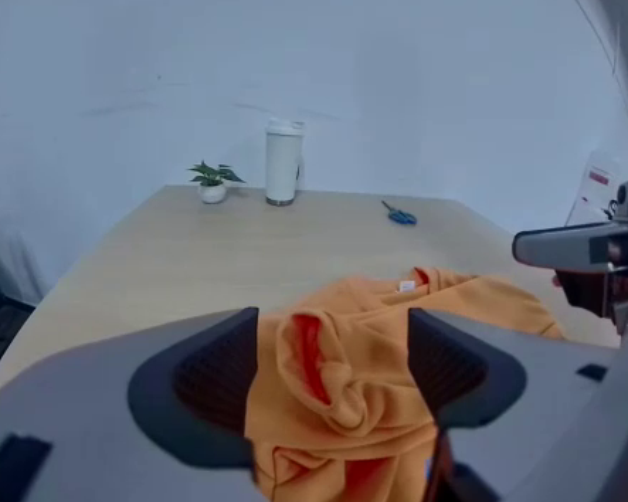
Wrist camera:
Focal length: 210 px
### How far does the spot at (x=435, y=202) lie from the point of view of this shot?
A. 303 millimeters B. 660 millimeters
B

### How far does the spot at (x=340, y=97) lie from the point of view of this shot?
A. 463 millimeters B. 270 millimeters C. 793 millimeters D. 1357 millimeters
A

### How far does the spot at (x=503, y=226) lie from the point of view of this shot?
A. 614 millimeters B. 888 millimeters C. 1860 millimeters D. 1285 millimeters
B

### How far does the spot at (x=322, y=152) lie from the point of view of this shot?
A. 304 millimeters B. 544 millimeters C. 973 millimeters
B

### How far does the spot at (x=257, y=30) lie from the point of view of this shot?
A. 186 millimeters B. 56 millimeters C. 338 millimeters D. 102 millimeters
C

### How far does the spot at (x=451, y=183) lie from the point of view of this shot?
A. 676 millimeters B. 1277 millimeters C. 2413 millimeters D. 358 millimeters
A

